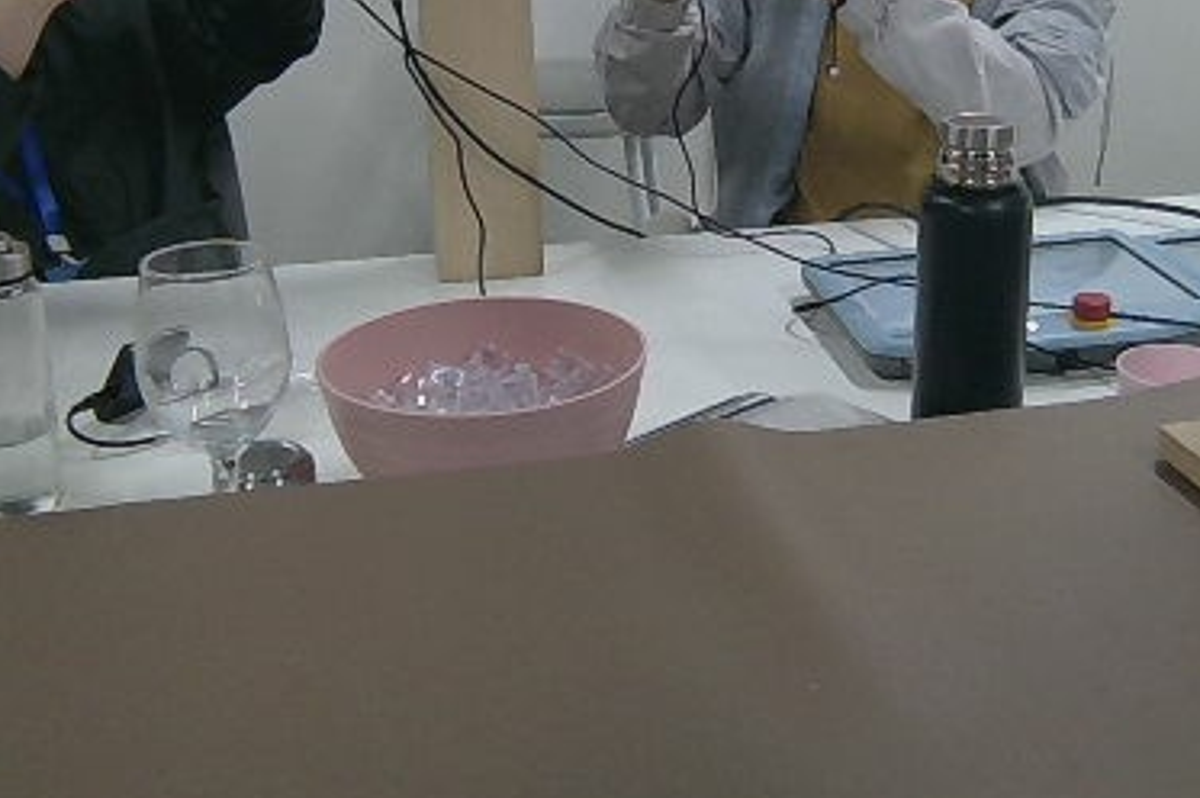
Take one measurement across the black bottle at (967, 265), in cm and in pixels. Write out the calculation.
Physical span ≈ 6.6 cm
Edge pixels: (917, 264), (1026, 268)
Span in the image = sqrt((1026 - 917)^2 + (268 - 264)^2) = 109 px
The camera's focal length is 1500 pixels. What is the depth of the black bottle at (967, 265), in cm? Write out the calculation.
Distance = focal length * physical span / span in the image = 1500 * 6.6 / 109 = 90.8 cm
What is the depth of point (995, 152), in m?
0.912
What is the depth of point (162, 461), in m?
0.975
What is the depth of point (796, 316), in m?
1.233
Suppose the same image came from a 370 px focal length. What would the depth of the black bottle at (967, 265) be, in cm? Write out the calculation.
Distance = focal length * physical span / span in the image = 370 * 6.6 / 109 = 22.4 cm
